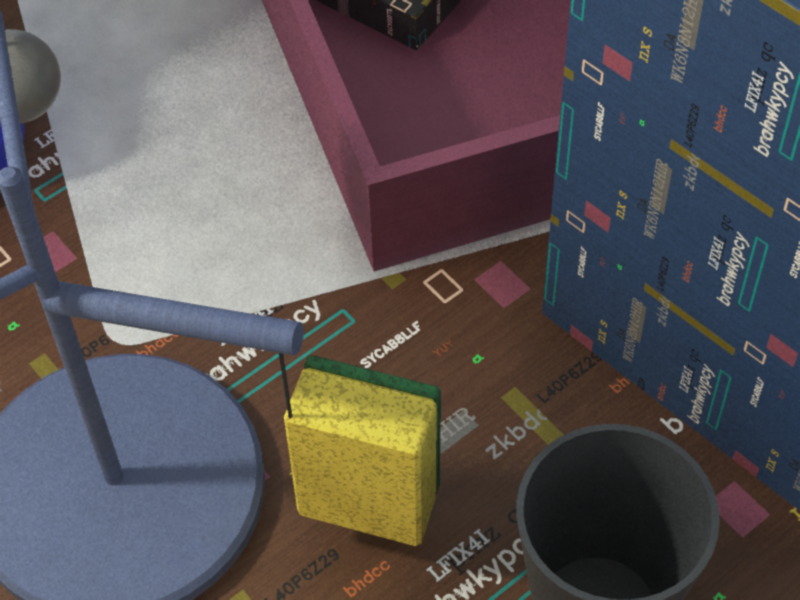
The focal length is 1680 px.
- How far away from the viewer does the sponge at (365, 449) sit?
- 70.2cm
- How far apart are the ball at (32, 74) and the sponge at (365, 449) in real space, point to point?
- 20.9cm
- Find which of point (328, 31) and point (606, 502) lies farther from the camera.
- point (328, 31)
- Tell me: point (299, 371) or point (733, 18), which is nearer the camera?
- point (733, 18)
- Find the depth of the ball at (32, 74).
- 69.9cm
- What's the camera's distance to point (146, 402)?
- 82.7cm
